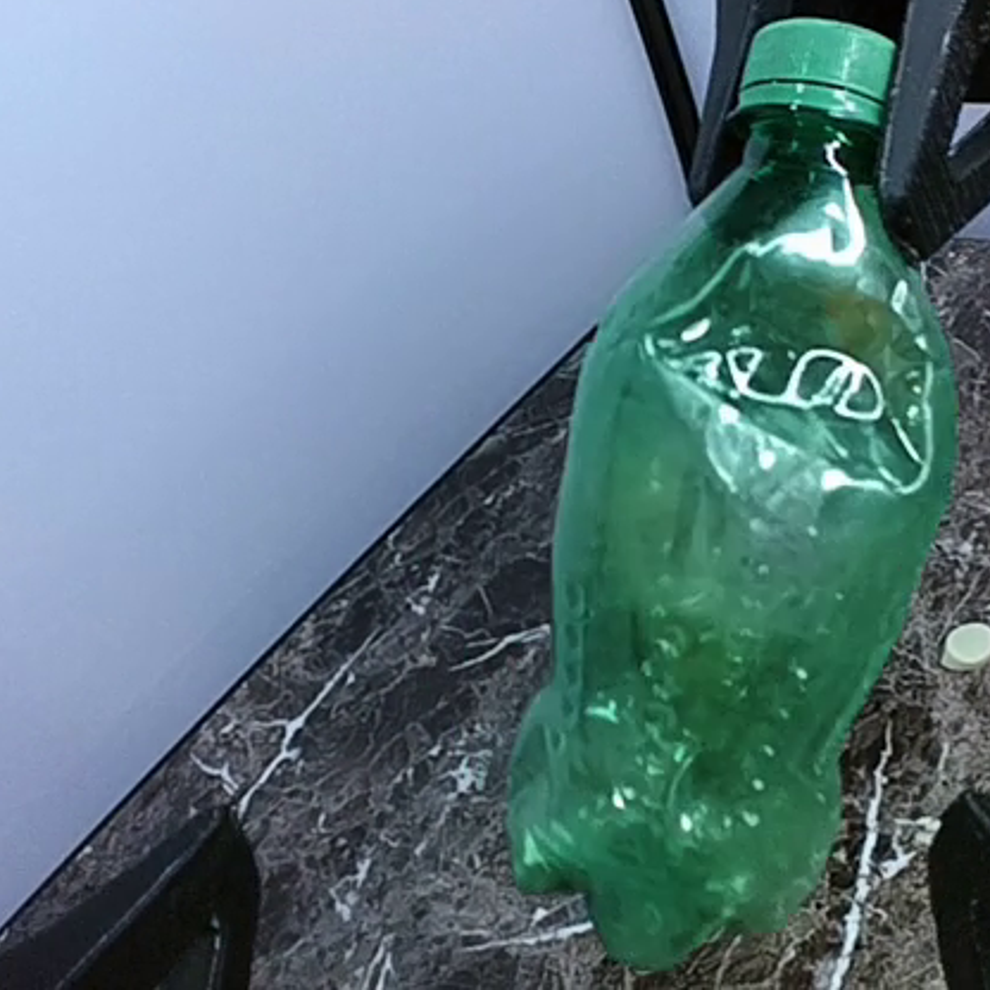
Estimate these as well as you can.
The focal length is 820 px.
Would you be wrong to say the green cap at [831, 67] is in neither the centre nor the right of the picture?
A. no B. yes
B
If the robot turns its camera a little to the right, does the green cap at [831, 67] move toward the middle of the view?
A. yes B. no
A
